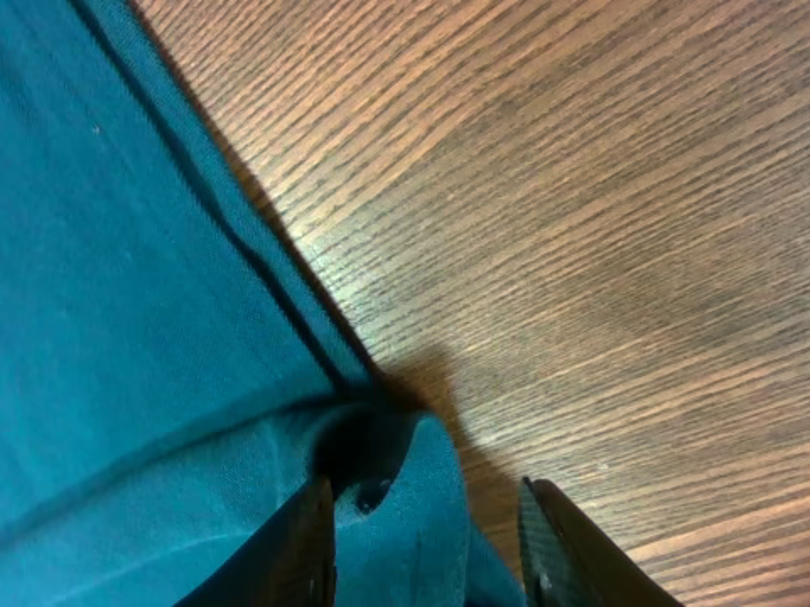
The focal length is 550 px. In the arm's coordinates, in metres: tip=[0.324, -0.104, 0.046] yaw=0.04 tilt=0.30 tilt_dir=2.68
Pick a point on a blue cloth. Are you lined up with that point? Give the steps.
Blue cloth: at (137, 373)
Spot straight below the gripper: (496, 371)
Gap right in the picture ≈ -0.123 m
Gap up in the picture ≈ -0.016 m
Picture right, in the arm's axes = (cos(yaw), sin(yaw)) = (cos(0.04), sin(0.04)) = (0.999, 0.040)
Picture up, in the arm's axes = (-sin(yaw), cos(yaw)) = (-0.040, 0.999)
Move = gap right × picture right + gap up × picture up = -0.123 × (0.999, 0.040) + (-0.016) × (-0.040, 0.999) = (-0.122, -0.021) m
Goal = tip + move = (0.324, -0.104) + (-0.122, -0.021) = (0.202, -0.125) m
Length of the move = √((-0.122)² + (-0.021)²) = 0.124 m
Lined up (within 0.02 m)? 0.124 ≥ 0.02, so no
